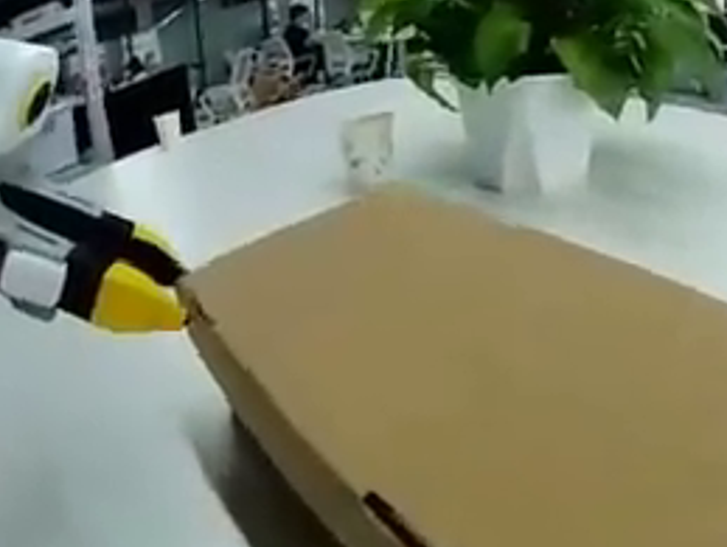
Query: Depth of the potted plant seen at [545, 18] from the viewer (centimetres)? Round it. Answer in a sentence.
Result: The estimated depth of the potted plant seen at [545, 18] from the camera is 50 cm.
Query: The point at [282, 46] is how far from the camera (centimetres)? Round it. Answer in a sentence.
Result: Along the camera's viewing axis, the point at [282, 46] is 577 cm out.
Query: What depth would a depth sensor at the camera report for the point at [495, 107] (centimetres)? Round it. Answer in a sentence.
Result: By my estimate, the point at [495, 107] is 58 cm from the camera.
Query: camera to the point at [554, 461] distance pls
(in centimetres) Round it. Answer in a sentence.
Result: The camera sees the point at [554, 461] at a depth of 13 cm.
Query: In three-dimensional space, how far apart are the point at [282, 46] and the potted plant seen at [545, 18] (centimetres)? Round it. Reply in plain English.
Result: Straight-line distance, the point at [282, 46] to the potted plant seen at [545, 18]: 577 cm.
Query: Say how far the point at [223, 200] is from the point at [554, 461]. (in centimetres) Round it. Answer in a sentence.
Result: The 3D distance between the point at [223, 200] and the point at [554, 461] comes to 72 cm.
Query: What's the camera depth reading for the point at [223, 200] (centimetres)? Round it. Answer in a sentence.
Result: Along the camera's viewing axis, the point at [223, 200] is 80 cm out.
